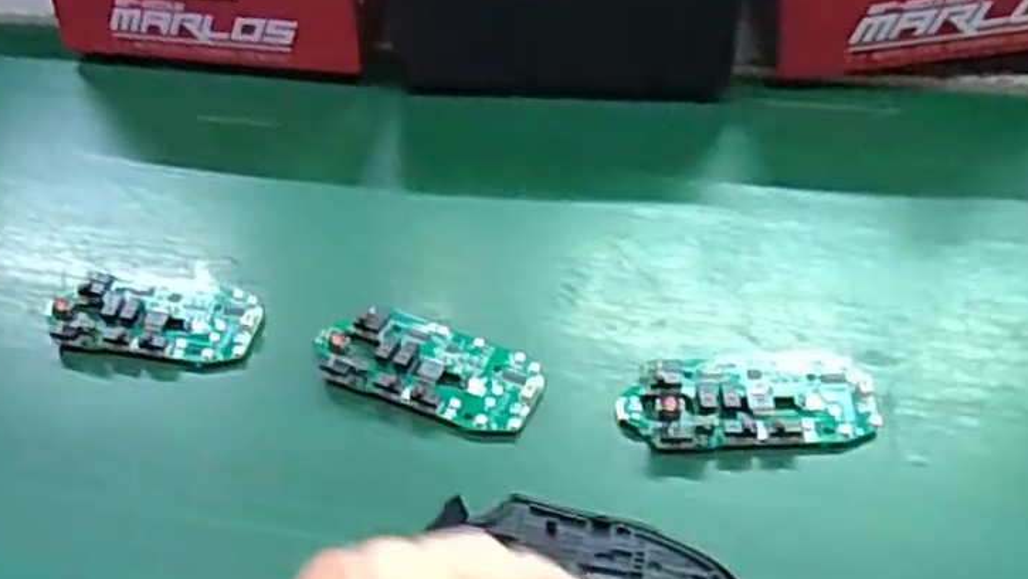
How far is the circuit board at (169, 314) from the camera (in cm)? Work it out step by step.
Edge pixels: (48, 310), (261, 331)
True span ≈ 9.5 cm
Span in pixels = sqrt((261 - 48)^2 + (331 - 310)^2) = 214 px
Focal length ≈ 1030 px
Depth = focal length * true span / span in pixels = 1030 * 9.5 / 214 = 45.7 cm
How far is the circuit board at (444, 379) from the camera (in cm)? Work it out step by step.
Edge pixels: (321, 331), (536, 407)
True span ≈ 9.5 cm
Span in pixels = sqrt((536 - 321)^2 + (407 - 331)^2) = 228 px
Depth = focal length * true span / span in pixels = 1030 * 9.5 / 228 = 42.9 cm
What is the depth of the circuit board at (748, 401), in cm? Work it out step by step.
Edge pixels: (615, 406), (877, 399)
True span ≈ 10.4 cm
Span in pixels = sqrt((877 - 615)^2 + (406 - 399)^2) = 262 px
Depth = focal length * true span / span in pixels = 1030 * 10.4 / 262 = 40.9 cm
